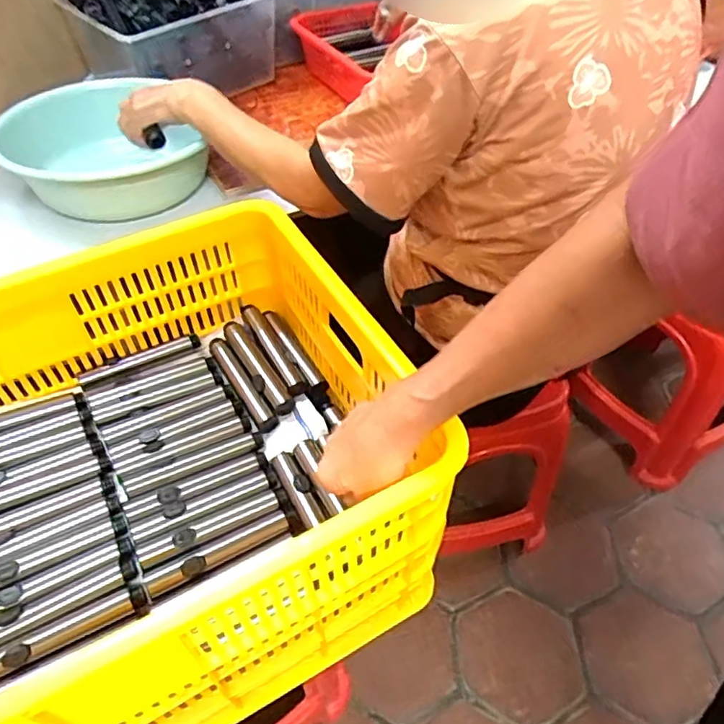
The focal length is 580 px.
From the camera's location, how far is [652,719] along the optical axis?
96.7 cm

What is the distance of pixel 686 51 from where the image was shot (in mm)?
548

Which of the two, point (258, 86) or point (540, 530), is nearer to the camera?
point (258, 86)

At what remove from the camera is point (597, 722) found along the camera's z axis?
3.170ft

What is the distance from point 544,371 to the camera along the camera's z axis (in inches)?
15.62

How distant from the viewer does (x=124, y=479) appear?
1.943 feet

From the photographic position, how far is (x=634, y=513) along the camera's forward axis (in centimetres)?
122.7

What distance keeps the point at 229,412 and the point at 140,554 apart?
7.27 inches

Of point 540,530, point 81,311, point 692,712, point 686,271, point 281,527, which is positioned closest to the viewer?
point 686,271

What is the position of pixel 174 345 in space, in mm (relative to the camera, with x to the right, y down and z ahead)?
(-238, -21, 726)

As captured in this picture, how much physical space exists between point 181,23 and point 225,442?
655 millimetres

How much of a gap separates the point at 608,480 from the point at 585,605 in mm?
292

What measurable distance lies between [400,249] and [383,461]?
0.36m

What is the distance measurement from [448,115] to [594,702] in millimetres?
977

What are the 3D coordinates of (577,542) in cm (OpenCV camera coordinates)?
(45.3, 37.9, 122.8)

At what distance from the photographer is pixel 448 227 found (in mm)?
624

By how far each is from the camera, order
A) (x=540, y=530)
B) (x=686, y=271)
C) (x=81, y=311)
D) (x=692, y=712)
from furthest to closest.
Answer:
(x=540, y=530) → (x=692, y=712) → (x=81, y=311) → (x=686, y=271)

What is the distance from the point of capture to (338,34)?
3.469 feet

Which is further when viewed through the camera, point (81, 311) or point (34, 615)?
point (81, 311)

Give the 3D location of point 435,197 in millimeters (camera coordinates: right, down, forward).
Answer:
(76, -171, 603)

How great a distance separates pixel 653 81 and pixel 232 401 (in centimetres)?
52.8

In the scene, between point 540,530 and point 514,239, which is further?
point 540,530

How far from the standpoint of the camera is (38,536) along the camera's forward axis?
0.55 m
